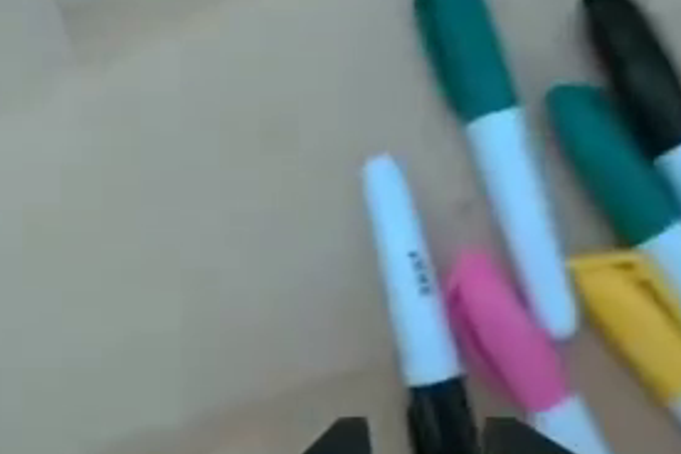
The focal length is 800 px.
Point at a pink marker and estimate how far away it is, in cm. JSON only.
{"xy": [504, 344], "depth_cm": 18.9}
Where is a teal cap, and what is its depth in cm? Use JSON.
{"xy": [450, 3], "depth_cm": 18.7}
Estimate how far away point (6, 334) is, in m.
0.202
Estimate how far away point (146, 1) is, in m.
0.198
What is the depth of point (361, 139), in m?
0.195
